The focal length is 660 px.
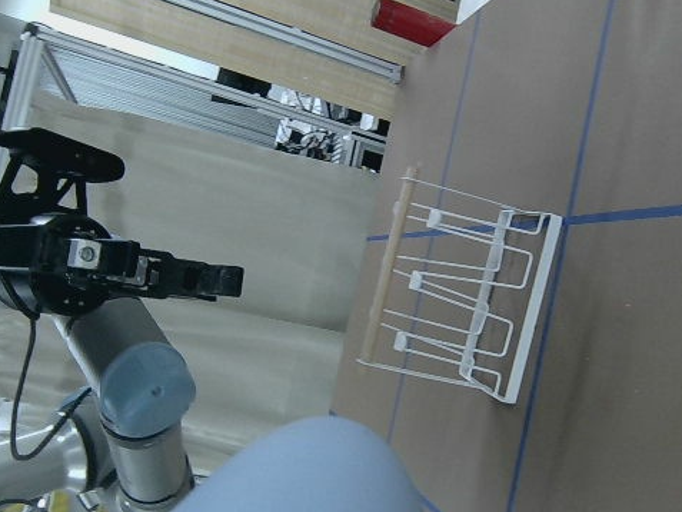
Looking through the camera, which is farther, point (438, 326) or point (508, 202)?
point (438, 326)

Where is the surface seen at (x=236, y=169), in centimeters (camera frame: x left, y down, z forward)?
(30.9, -25.7, 200.4)

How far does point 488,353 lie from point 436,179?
1.448 feet

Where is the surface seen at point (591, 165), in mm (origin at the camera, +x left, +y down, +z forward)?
(-278, -101, 721)

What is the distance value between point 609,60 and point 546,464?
0.45 metres

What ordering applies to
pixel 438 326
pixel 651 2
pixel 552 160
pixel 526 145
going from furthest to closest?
pixel 438 326 → pixel 526 145 → pixel 552 160 → pixel 651 2

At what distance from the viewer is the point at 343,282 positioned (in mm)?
2040

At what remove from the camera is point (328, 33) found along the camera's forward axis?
6.270ft

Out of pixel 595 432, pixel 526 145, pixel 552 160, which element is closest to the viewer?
pixel 595 432

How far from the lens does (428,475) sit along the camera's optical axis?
3.046 feet

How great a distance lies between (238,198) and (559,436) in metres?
1.49

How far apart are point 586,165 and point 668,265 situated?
194 millimetres

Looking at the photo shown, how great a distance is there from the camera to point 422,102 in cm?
134.9

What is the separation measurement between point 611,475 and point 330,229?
4.967 ft

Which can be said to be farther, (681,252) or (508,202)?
(508,202)

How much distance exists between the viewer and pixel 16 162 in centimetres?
51.0

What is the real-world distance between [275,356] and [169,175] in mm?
616

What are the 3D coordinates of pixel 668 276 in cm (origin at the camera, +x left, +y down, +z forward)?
(-28.9, 1.8, 56.6)

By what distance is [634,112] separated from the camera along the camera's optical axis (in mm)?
670

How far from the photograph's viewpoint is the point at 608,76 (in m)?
0.73

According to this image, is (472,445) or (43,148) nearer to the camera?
(43,148)

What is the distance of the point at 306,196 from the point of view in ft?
6.67

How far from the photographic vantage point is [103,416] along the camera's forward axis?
624mm
